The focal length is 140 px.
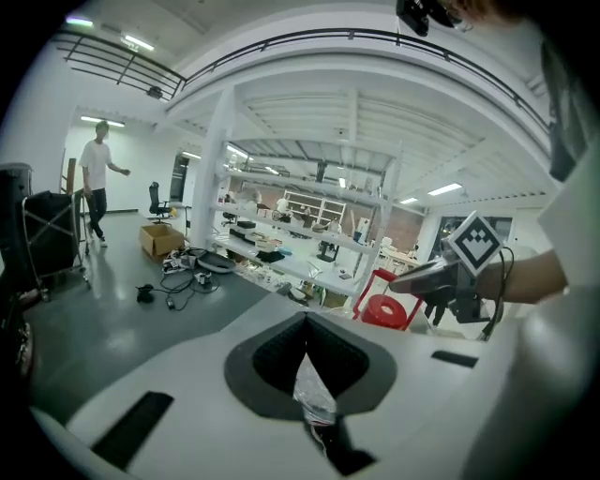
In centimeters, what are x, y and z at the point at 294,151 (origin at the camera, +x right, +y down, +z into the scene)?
(-10.0, -108.7, 152.6)

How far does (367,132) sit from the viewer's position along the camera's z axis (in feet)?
6.678

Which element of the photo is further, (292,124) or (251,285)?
(292,124)

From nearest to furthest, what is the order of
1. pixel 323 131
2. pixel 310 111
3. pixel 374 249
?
pixel 374 249 → pixel 310 111 → pixel 323 131

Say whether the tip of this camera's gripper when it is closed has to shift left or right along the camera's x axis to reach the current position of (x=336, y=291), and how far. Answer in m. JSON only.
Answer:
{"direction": "right", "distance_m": 0.294}

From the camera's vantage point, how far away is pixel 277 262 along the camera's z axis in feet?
4.738

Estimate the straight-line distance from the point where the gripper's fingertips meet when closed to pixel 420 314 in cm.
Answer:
94.3

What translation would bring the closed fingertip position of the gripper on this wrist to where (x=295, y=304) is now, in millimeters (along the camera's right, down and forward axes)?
(-67, 443, 959)

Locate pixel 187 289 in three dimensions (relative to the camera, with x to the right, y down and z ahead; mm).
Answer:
(-1078, 441, 1062)

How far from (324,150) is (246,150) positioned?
1186 mm

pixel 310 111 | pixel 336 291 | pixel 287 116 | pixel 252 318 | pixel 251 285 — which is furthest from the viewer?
pixel 287 116

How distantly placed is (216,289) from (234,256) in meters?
0.749

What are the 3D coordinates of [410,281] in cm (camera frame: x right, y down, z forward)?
(17.6, 6.6, 19.6)

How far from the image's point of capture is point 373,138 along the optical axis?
213.4 cm

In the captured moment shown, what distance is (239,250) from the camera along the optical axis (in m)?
1.517

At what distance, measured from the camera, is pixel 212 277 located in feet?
4.427

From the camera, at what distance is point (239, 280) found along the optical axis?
4.780 ft

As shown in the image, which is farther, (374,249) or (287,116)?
(287,116)

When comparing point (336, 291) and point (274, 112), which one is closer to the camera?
point (336, 291)

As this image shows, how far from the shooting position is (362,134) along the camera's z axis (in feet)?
7.055

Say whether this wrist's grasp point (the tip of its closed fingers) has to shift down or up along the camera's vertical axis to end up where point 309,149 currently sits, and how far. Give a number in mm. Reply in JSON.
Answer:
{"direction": "up", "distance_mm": 1068}

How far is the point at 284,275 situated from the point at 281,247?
45.9 cm

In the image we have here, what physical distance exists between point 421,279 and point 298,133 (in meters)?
3.559

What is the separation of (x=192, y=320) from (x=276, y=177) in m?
1.381

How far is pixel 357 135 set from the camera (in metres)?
2.229

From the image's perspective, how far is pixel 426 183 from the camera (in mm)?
2714

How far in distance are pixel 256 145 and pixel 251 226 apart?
1085 mm
